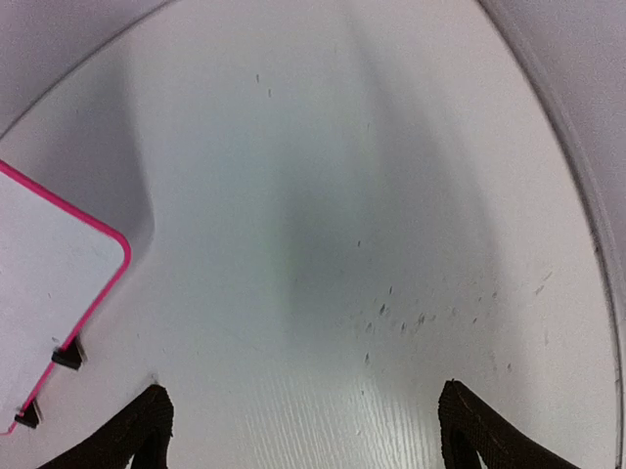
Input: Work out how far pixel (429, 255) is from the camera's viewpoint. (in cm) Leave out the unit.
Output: 20.6
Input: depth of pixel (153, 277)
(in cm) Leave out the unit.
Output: 26.5
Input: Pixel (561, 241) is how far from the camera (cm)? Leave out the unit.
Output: 18.0
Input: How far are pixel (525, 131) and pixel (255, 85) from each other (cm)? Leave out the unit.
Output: 21.7
